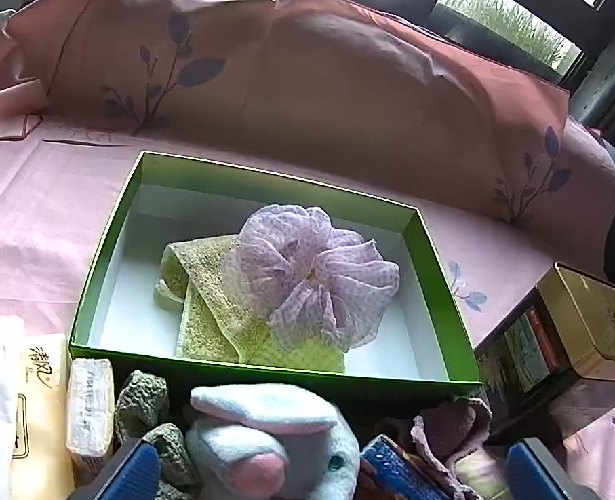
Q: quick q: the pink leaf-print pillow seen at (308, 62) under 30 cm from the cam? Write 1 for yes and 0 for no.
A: 0
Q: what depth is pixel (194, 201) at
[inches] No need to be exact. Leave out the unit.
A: 15
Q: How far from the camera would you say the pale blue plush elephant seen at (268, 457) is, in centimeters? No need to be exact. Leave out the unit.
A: 17
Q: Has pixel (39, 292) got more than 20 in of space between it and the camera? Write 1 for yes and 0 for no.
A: 0
